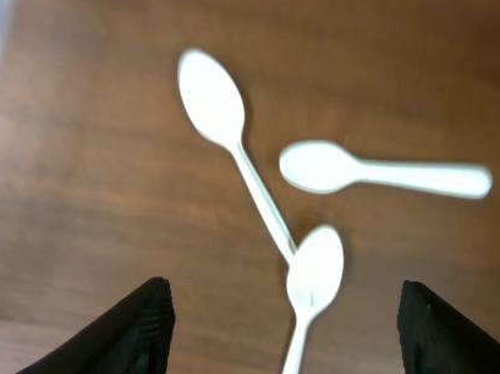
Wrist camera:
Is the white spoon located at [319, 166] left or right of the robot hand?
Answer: For the white spoon located at [319, 166], it's right.
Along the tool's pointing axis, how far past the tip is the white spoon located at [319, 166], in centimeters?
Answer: 18.3 centimeters or so.
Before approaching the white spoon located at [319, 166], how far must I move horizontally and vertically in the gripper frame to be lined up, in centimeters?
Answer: Move the gripper 2.4 centimeters right and 5.6 centimeters down.
